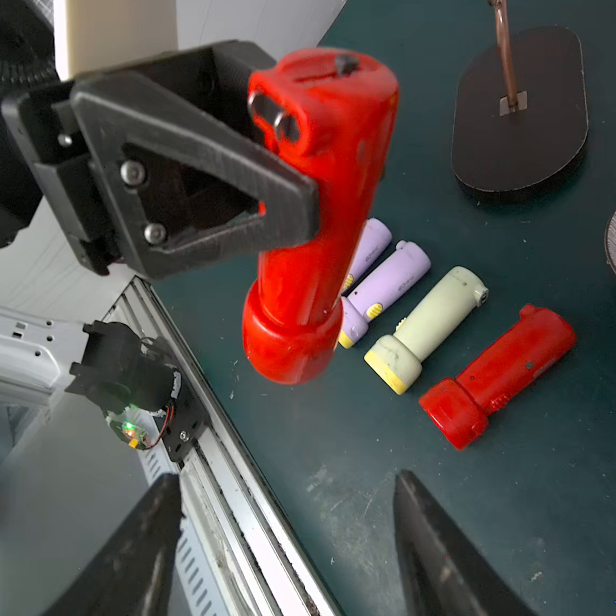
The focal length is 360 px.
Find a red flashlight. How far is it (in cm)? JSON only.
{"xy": [322, 101], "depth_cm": 9.5}
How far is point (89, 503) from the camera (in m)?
0.518
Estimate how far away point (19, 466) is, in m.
0.667
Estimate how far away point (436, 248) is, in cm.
39.4
